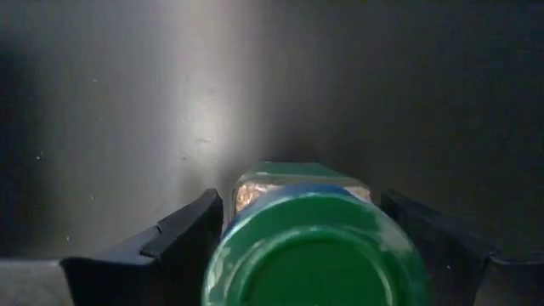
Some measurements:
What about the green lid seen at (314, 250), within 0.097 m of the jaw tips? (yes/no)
yes
